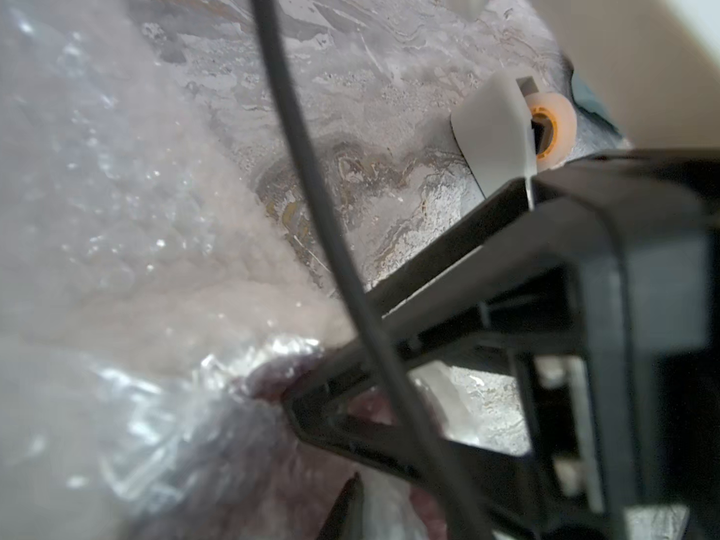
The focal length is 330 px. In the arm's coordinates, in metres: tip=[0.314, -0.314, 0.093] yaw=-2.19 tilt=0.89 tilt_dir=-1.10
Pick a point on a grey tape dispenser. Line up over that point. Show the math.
Grey tape dispenser: at (497, 131)
Where the gripper would land: (405, 488)
Offset right in the image ≈ 0.095 m
Offset up in the image ≈ 0.189 m
Image right, in the arm's axes = (cos(yaw), sin(yaw)) = (cos(-2.19), sin(-2.19)) = (-0.580, -0.814)
Image up, in the arm's axes = (-sin(yaw), cos(yaw)) = (0.814, -0.580)
Move = offset right × image right + offset up × image up = 0.095 × (-0.580, -0.814) + 0.189 × (0.814, -0.580) = (0.099, -0.187) m
New position = tip + move = (0.314, -0.314) + (0.099, -0.187) = (0.413, -0.501) m
Length of the move = √(0.099² + (-0.187)²) = 0.212 m
Lined up to begin with (within 0.02 m)? 0.212 ≥ 0.02, so no
